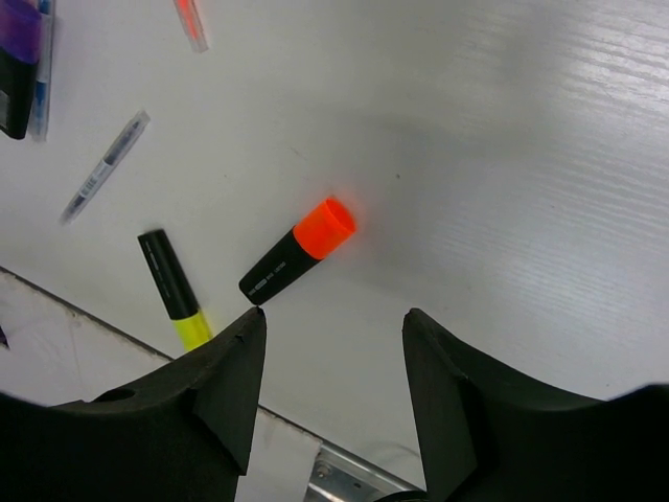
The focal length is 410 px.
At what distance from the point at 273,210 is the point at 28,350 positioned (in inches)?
16.33

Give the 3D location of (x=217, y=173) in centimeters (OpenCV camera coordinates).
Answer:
(-8.3, -5.5, 27.4)

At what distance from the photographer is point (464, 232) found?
0.742ft

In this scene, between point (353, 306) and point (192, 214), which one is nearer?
point (353, 306)

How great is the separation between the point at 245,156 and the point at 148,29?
95 mm

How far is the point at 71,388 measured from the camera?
479 mm

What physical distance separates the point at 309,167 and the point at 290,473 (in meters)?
0.286

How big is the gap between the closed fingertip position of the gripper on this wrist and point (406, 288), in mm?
114

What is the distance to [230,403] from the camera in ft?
0.322

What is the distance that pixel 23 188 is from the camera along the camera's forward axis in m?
0.364

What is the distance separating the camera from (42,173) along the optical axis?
0.345m

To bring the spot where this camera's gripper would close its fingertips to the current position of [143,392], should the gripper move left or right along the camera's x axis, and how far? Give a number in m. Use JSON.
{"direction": "left", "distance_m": 0.034}

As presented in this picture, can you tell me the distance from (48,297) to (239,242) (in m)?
0.272

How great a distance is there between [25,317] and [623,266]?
0.554m

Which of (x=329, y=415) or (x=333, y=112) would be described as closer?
(x=333, y=112)

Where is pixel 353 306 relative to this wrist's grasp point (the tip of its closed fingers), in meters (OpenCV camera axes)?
(0.011, 0.013, 0.128)

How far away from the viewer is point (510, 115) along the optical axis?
0.194 m

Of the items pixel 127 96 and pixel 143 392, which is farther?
pixel 127 96

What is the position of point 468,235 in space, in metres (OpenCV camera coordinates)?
(0.070, -0.011, 0.226)

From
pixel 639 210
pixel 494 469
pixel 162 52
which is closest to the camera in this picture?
pixel 494 469

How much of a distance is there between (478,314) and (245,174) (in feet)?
0.556

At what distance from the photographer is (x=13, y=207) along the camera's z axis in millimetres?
383

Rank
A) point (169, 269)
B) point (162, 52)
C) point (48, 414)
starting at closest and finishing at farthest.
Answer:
point (48, 414), point (162, 52), point (169, 269)

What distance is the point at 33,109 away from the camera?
0.308 m

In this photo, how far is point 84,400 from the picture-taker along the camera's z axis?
1.570 ft

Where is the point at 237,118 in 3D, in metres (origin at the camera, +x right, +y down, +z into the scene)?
(-0.064, -0.084, 0.251)

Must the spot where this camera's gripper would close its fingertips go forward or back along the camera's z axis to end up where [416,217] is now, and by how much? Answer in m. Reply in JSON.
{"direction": "forward", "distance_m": 0.084}
